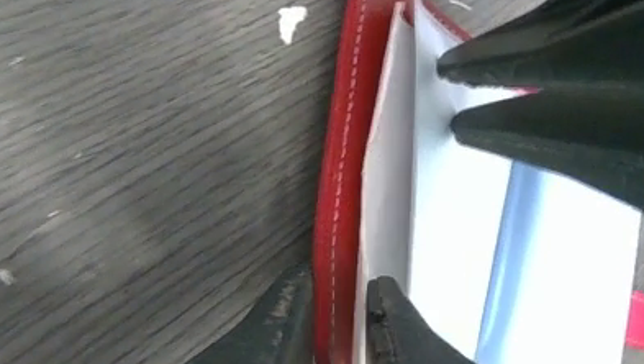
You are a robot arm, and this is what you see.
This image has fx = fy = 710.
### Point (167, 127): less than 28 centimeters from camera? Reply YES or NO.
YES

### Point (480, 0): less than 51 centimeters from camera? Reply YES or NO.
YES

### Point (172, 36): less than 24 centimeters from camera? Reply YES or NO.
YES

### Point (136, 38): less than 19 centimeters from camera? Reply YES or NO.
YES

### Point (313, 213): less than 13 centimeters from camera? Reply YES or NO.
NO

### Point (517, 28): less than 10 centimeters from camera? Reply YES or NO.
NO

